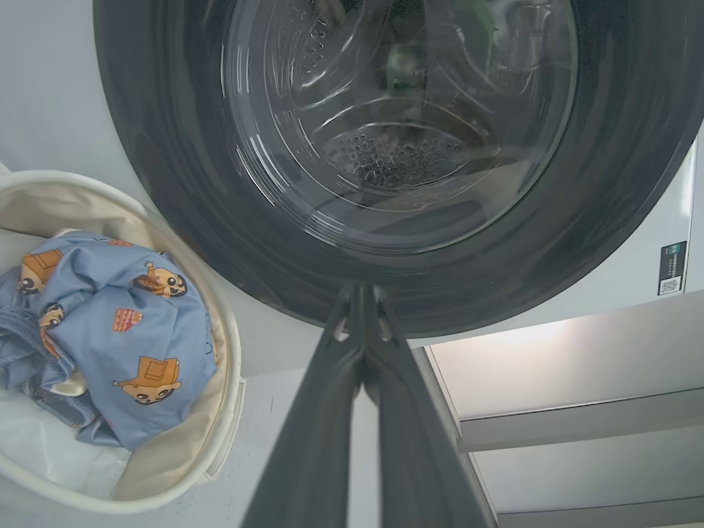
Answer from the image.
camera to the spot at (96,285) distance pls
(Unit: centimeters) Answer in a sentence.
From the viewpoint of this photo, the spot at (96,285) is 29.9 centimeters away.
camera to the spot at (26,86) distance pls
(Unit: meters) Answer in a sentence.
Measured from the camera, the spot at (26,86) is 0.359 meters away.
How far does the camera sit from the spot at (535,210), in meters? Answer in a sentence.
The spot at (535,210) is at a depth of 0.333 meters.
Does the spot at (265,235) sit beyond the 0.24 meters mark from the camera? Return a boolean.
True
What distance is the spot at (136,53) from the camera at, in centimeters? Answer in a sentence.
In camera coordinates, the spot at (136,53) has a depth of 28.5 centimeters.
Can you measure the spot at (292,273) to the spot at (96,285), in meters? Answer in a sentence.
distance from the spot at (292,273) to the spot at (96,285) is roughly 0.176 meters
